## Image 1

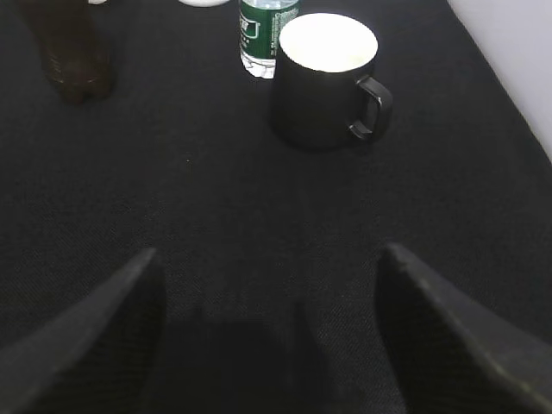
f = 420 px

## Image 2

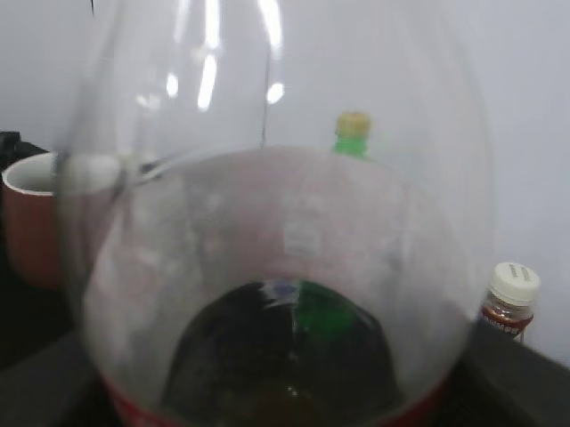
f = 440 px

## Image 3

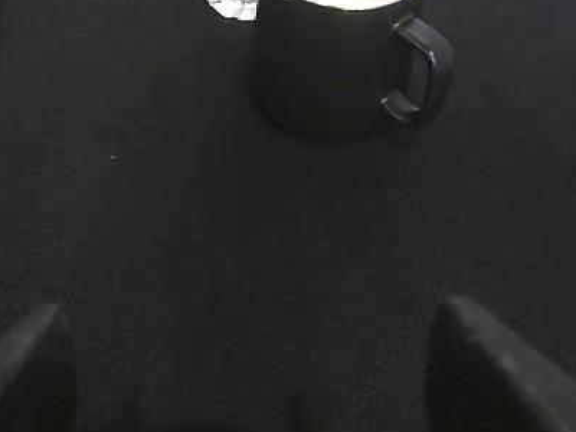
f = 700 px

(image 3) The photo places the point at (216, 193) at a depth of 35.2 cm.
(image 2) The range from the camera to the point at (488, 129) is 44.7 cm.
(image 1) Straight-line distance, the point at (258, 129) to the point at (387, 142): 11.9 cm.
